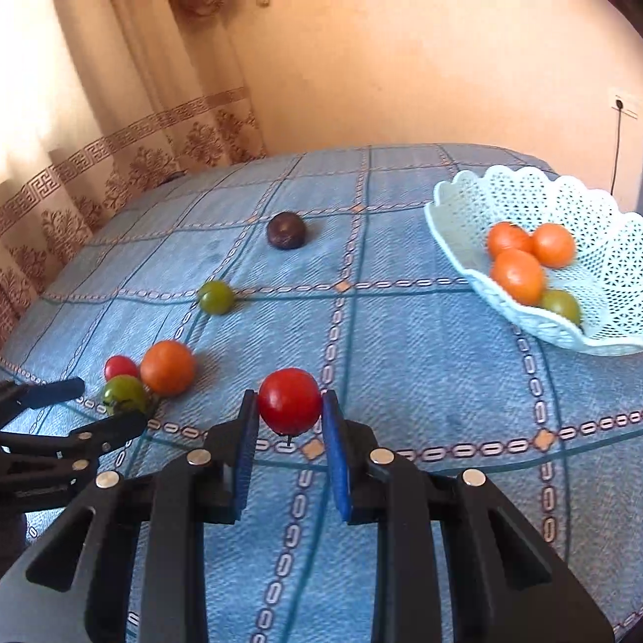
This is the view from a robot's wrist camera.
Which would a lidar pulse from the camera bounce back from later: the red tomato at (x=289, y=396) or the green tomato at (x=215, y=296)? The green tomato.
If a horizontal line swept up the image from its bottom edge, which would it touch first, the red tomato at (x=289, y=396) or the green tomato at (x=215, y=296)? The red tomato.
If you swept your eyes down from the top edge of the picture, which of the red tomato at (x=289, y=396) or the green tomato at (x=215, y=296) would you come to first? The green tomato.
